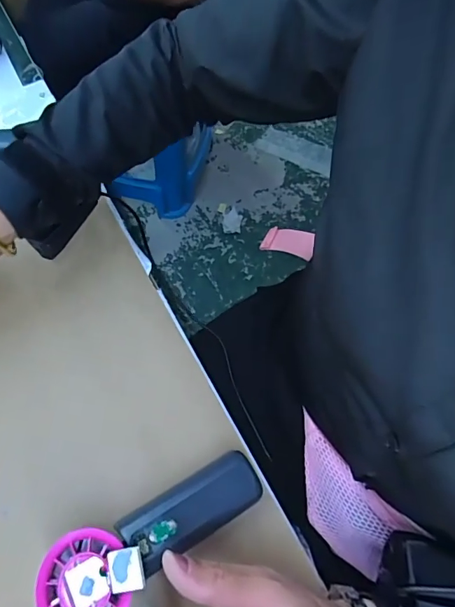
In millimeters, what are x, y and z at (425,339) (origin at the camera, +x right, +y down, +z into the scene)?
(95, 15, 237)

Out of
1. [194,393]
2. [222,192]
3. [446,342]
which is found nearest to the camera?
[446,342]

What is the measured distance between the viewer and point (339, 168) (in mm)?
245

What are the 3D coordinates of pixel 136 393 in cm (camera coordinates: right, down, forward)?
(-8.3, 7.3, 37.3)

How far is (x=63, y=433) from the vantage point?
13.82 inches

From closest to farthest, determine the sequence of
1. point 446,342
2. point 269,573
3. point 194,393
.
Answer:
1. point 446,342
2. point 269,573
3. point 194,393

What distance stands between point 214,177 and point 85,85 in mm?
1023

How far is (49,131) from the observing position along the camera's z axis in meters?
0.297

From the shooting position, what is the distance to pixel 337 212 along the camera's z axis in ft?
0.822

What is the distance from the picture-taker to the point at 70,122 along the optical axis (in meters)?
0.298

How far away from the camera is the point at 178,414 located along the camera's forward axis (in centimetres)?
37.4

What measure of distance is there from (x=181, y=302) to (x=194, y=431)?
0.813 meters

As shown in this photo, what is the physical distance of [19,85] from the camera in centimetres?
46.4

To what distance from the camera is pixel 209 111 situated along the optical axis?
34.4 cm

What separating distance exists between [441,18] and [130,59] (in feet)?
0.692

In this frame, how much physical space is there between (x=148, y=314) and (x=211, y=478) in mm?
147

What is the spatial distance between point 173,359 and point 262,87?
0.768 feet

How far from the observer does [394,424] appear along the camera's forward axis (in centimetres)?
26.4

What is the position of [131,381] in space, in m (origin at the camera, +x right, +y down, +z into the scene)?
(-0.087, 0.064, 0.376)

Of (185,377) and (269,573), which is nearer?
(269,573)

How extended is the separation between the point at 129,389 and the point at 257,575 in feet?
0.536

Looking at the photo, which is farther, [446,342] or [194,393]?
[194,393]
